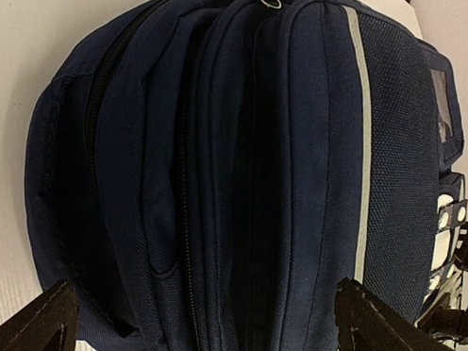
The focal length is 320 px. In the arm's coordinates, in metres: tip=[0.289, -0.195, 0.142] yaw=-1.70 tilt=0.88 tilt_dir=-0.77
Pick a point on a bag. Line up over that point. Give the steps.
Bag: at (229, 171)
Spot straight below the gripper: (169, 282)
Gap right in the image ≈ 0.021 m
Gap up in the image ≈ 0.044 m
Image right, in the arm's axes = (cos(yaw), sin(yaw)) = (cos(-1.70), sin(-1.70)) = (-0.129, -0.992)
Image up, in the arm's axes = (-sin(yaw), cos(yaw)) = (0.992, -0.129)
Move = gap right × image right + gap up × image up = 0.021 × (-0.129, -0.992) + 0.044 × (0.992, -0.129) = (0.041, -0.027) m
Target = tip + move = (0.289, -0.195) + (0.041, -0.027) = (0.330, -0.222) m
Length of the move = √(0.041² + (-0.027)²) = 0.049 m
Lined up already (within 0.02 m)? 0.049 ≥ 0.02, so no
